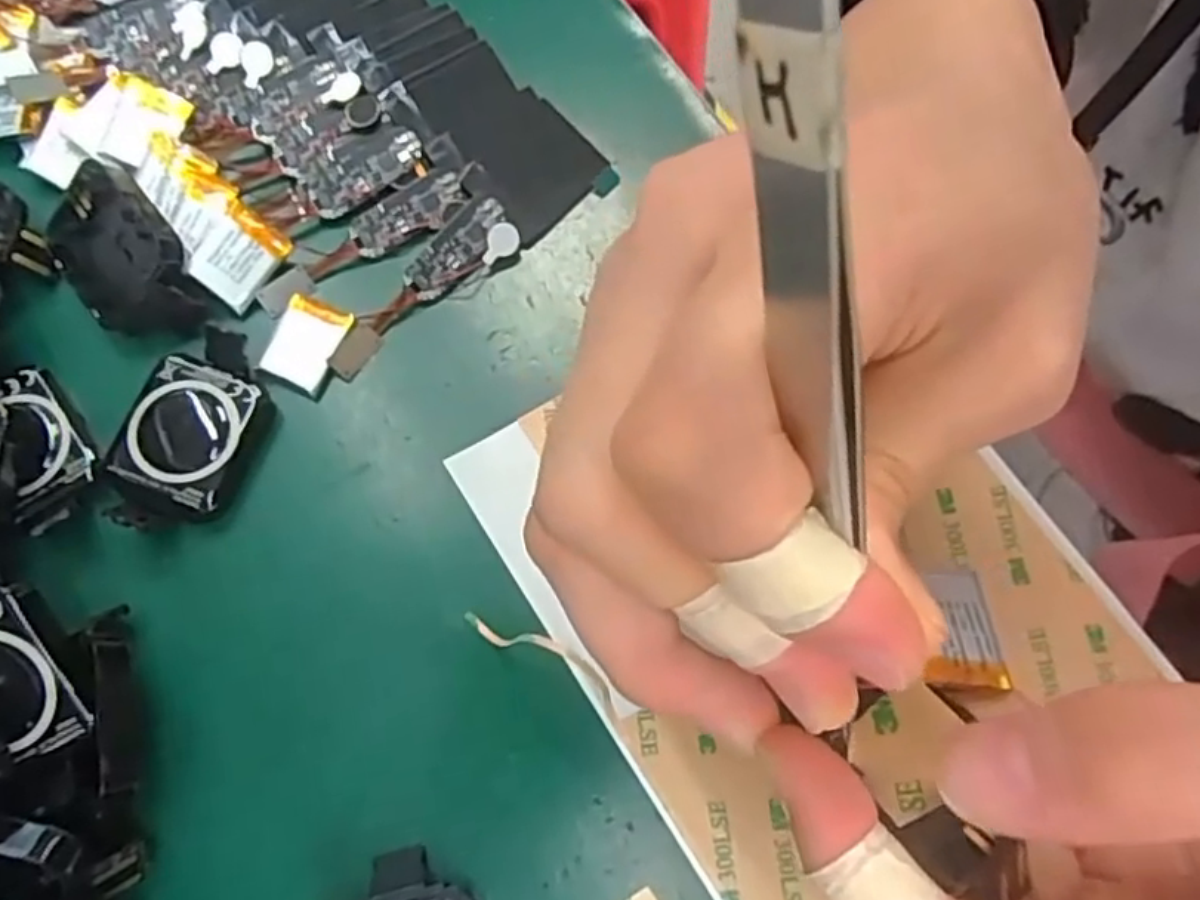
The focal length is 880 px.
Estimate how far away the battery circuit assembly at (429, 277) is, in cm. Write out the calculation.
Edges: (269, 376), (500, 203)
Real size ≈ 8.0 cm
Size in the image = √((500 - 269)² + (376 - 203)²) = 289 px
Depth = focal length × real size / size in the image = 880 × 8.0 / 289 = 24.4 cm
